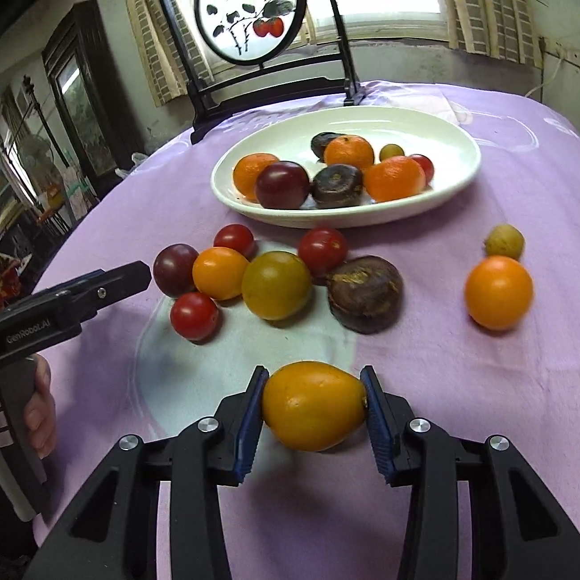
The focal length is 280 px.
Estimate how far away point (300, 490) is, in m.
0.10
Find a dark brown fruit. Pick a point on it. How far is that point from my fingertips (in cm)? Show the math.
Where the fingertips would meet: at (317, 379), depth ≈ 12.9 cm
Dark brown fruit: at (364, 287), depth ≈ 13.6 cm
Ahead = object depth - fingertip depth = 13.6 - 12.9 = 0.7 cm
Right of the fingertips ≈ 2.3 cm
Down from the fingertips ≈ -4.5 cm
Distance = sqrt(ahead^2 + right^2 + down^2) = sqrt(0.7^2 + 2.3^2 + (-4.5)^2) = 5.1 cm
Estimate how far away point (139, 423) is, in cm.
13.3
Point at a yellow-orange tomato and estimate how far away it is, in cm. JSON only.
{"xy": [218, 268], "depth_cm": 15.8}
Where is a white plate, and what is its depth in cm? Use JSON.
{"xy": [453, 151], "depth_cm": 21.4}
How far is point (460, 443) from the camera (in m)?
0.07
